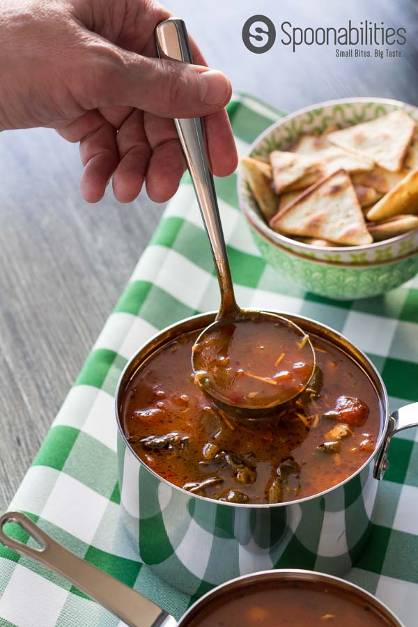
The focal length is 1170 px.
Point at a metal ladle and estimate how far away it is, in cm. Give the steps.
Pixel: (214, 230)
Edge pixels: (166, 21), (261, 416)
Span in the image = sqrt((261 - 166)^2 + (416 - 21)^2) = 406 px
Actual span: about 22.8 cm
Distance = focal length * actual span / span in the image = 1170 * 22.8 / 406 = 65.7 cm
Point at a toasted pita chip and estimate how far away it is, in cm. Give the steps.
Pixel: (326, 213)
Edge pixels: (270, 220), (361, 212)
Span in the image = sqrt((361 - 270)^2 + (220 - 212)^2) = 91 px
Actual span: about 5.9 cm
Distance = focal length * actual span / span in the image = 1170 * 5.9 / 91 = 75.9 cm
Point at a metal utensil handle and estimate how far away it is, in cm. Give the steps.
Pixel: (199, 161)
Edge pixels: (168, 19), (230, 312)
Span in the image = sqrt((230 - 168)^2 + (312 - 19)^2) = 299 px
Actual span: about 16.8 cm
Distance = focal length * actual span / span in the image = 1170 * 16.8 / 299 = 65.7 cm
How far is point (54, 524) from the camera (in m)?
0.653
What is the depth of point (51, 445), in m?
0.688
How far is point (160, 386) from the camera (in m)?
0.646
